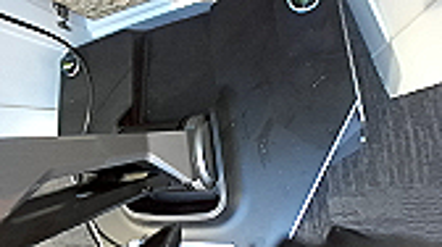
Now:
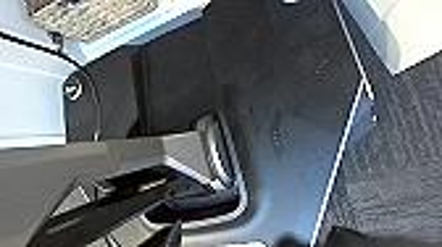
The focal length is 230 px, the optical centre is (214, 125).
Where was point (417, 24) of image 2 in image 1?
[420, 53]
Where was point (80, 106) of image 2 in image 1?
[76, 83]
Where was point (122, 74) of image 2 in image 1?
[122, 58]
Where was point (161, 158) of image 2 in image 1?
[144, 155]
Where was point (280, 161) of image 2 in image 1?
[263, 169]
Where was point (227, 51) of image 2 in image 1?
[229, 51]
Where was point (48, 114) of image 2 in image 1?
[44, 86]
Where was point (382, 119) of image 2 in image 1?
[373, 140]
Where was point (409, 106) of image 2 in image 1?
[401, 131]
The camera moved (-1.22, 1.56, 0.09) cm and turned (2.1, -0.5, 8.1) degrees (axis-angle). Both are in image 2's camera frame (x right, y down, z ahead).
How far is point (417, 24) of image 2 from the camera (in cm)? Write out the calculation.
Same point in image 1: (420, 53)
Lens distortion: small
With the camera's turn undone = (420, 53) rotated by (-2.1, 0.5, -8.1) degrees = (409, 33)
Parallax in y = 33 - 24 = 9 px, too small to triangulate
Depth ≈ 38.5 cm
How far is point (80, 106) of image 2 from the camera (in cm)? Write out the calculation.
Same point in image 1: (76, 83)
Lens distortion: small
With the camera's turn undone = (76, 83) rotated by (-2.1, 0.5, -8.1) degrees = (75, 111)
Parallax in x = 75 - 80 = -5 px, too small to triangulate
Depth ≈ 56.7 cm
